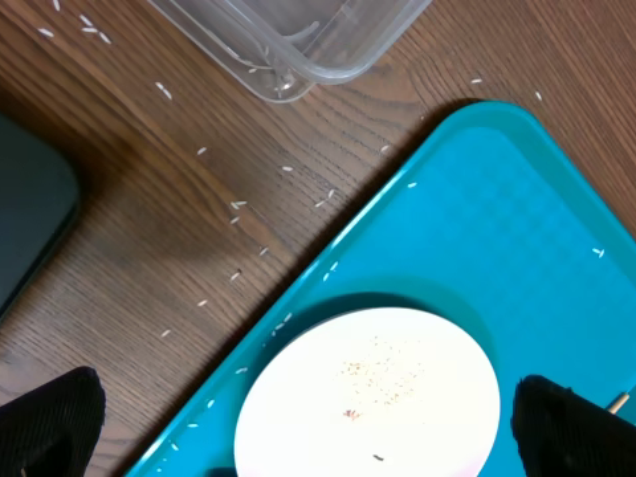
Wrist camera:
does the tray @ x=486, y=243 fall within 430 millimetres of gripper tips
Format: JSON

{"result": true}

